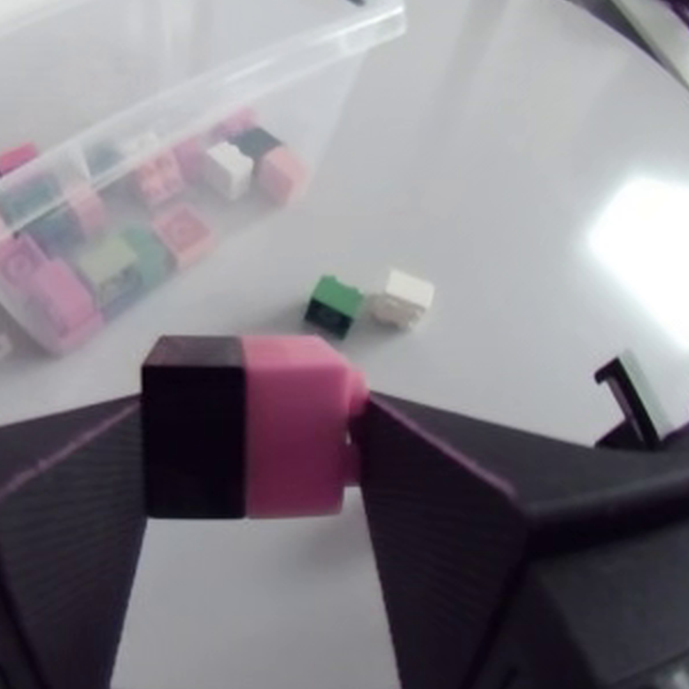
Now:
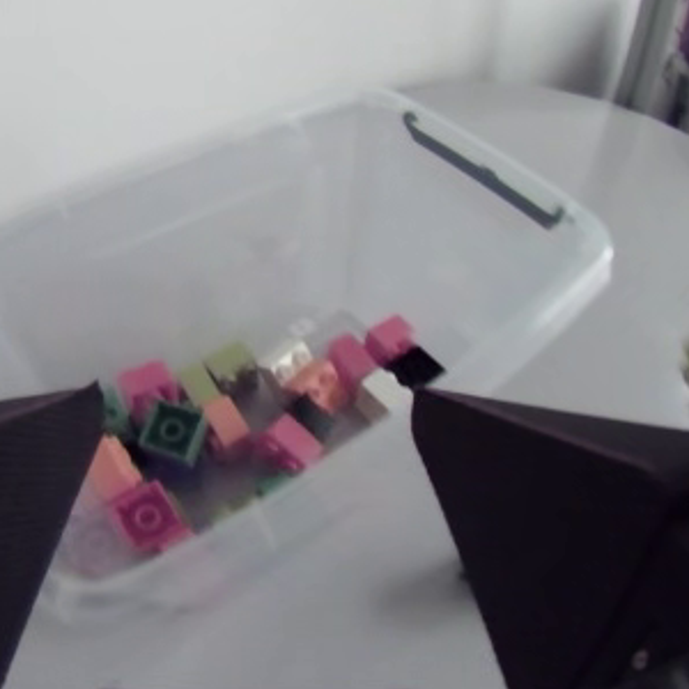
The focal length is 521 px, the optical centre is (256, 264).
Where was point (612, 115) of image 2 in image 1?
out of view
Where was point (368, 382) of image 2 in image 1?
[213, 151]
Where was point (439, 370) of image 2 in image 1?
[278, 144]
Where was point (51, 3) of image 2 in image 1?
out of view
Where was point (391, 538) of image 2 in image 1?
[240, 289]
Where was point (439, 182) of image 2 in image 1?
out of view
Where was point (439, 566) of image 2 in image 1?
[286, 314]
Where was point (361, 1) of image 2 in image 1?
out of view
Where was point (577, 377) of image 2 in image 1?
[420, 168]
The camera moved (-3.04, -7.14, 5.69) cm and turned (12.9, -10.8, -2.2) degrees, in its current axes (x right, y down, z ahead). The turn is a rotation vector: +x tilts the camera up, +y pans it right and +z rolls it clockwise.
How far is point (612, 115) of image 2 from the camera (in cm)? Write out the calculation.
In image 1: out of view, so can't triangulate
Depth ≈ 68.0 cm
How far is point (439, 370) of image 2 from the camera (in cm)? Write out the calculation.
In image 1: (278, 144)
Lens distortion: too large to triangulate
Depth ≈ 33.3 cm
